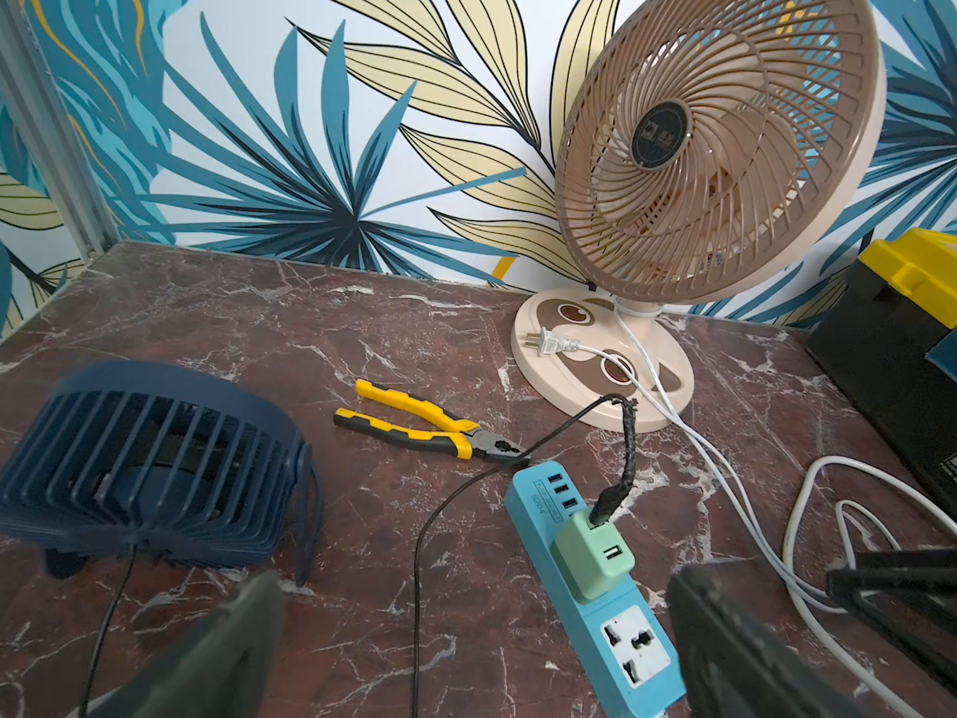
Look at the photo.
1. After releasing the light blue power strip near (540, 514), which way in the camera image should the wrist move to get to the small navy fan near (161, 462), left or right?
left
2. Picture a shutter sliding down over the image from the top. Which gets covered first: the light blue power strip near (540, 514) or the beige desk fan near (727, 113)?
the beige desk fan
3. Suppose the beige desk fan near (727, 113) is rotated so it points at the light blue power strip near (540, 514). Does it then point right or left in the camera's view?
left
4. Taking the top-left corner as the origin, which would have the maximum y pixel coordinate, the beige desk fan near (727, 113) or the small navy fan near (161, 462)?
the small navy fan
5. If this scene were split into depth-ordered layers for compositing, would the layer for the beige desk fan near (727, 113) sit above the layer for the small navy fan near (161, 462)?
no
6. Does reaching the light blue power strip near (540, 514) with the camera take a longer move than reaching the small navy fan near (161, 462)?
yes
